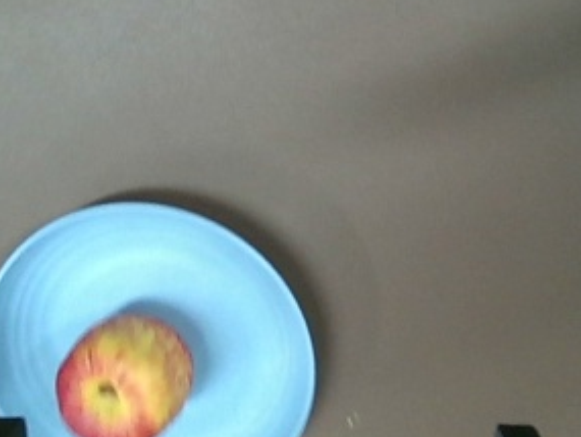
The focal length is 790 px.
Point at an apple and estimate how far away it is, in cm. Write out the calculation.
Position in the image: (127, 376)
Opposite edges: (74, 431), (175, 330)
Size in the image = sqrt((175 - 74)**2 + (431 - 330)**2) = 143 px
Real size ~ 7.6 cm
Distance = focal length * real size / size in the image = 790 * 7.6 / 143 = 42.0 cm
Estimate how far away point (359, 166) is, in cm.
44.9
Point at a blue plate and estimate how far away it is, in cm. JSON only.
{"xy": [127, 256], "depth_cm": 46.6}
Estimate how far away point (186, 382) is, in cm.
44.3
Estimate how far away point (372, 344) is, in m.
0.477
